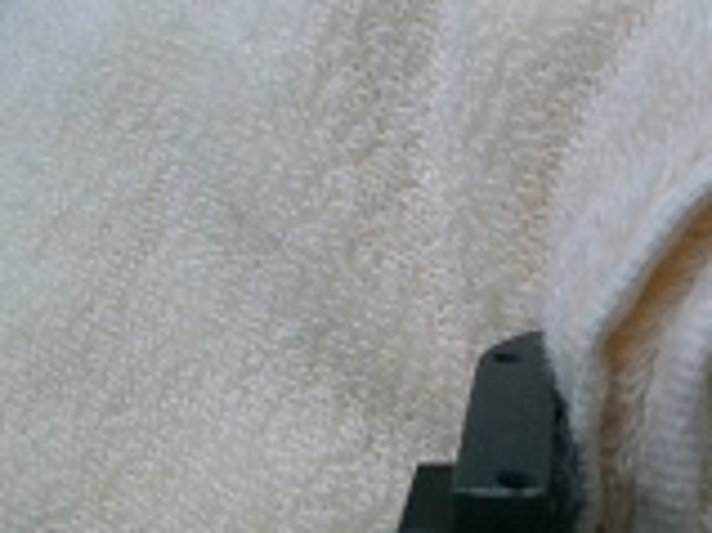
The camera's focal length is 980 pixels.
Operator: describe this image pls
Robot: A blurry close-up of a cream terry-cloth towel with a folded, stitched edge on the right and a dark gripper finger touching it near the bottom.
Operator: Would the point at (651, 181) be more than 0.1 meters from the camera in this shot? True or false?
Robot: false
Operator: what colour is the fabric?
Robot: off-white / cream
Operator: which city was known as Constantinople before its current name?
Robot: Istanbul was formerly known as Constantinople.
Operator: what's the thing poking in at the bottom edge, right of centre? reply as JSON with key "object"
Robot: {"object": "gripper finger"}
